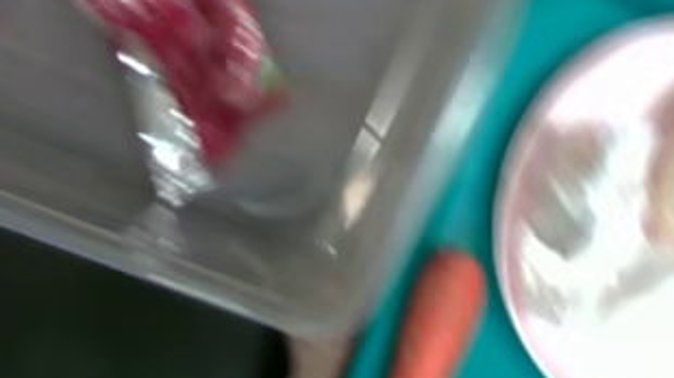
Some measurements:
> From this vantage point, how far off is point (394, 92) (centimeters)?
30.3 centimeters
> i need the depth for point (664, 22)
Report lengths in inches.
11.8 inches
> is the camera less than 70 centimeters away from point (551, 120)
Yep
